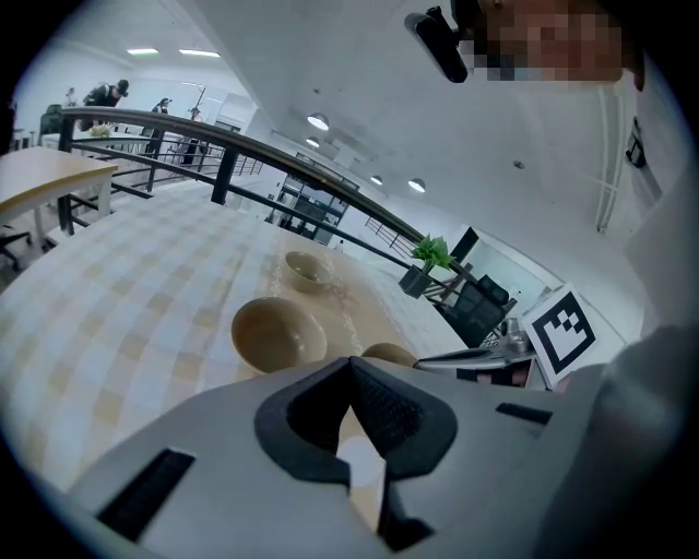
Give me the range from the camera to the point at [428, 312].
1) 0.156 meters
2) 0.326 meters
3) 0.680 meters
3
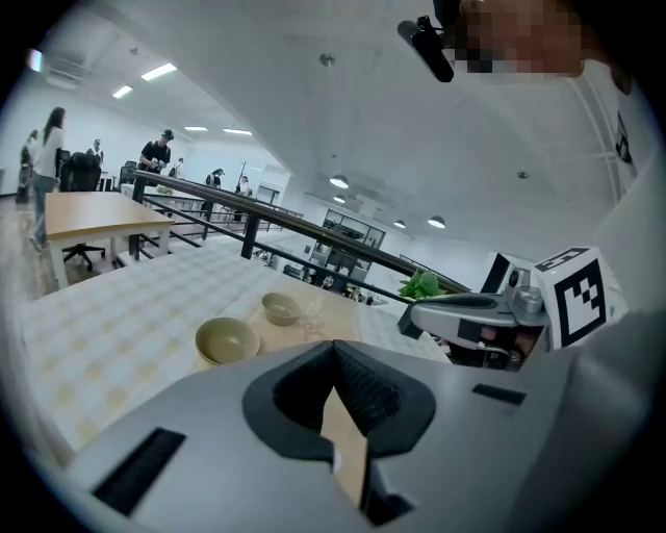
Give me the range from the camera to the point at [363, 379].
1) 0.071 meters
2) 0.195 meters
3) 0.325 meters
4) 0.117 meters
1
